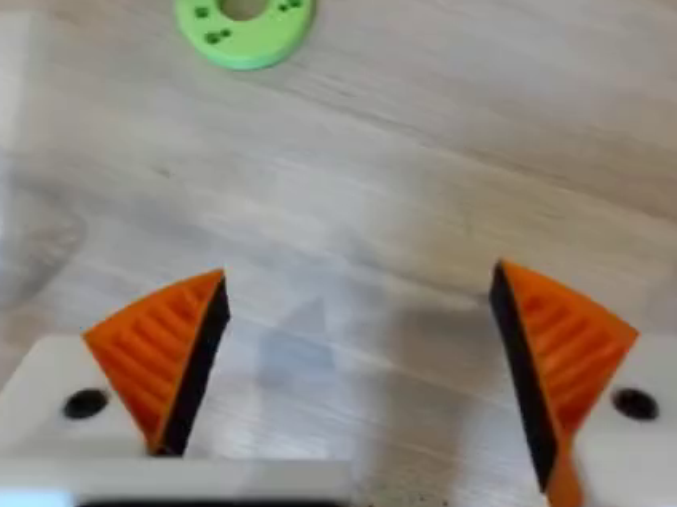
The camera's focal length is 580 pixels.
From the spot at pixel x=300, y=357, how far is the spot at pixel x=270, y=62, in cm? 19.3 centimeters.
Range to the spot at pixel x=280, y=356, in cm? 37.2 centimeters.
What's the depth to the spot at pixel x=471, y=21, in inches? 15.4 inches.
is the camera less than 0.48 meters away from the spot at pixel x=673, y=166 Yes.
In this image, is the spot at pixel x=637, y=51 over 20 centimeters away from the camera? Yes.
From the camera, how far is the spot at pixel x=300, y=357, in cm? 37.2 centimeters.
